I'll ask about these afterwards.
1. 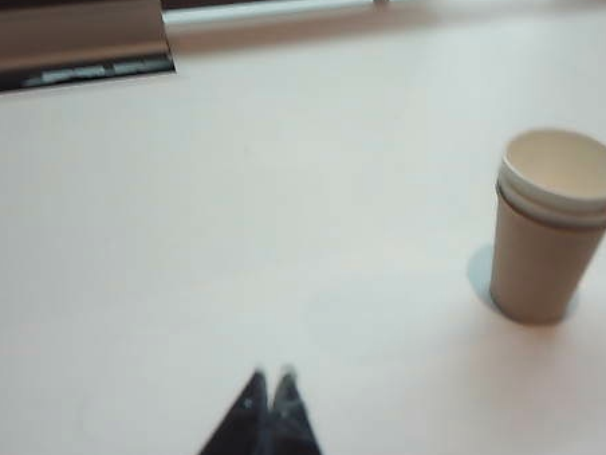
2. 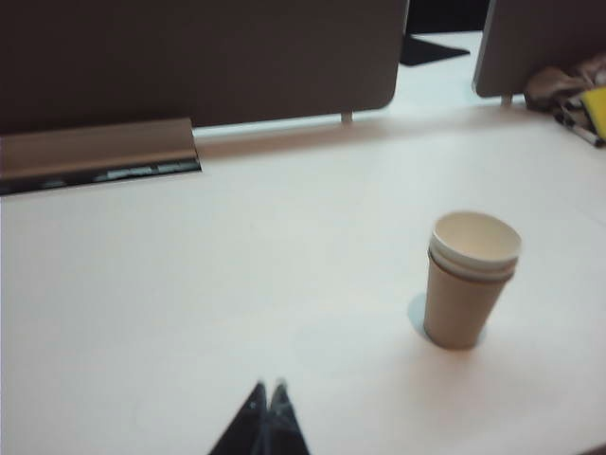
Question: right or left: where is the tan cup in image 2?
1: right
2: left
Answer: 1

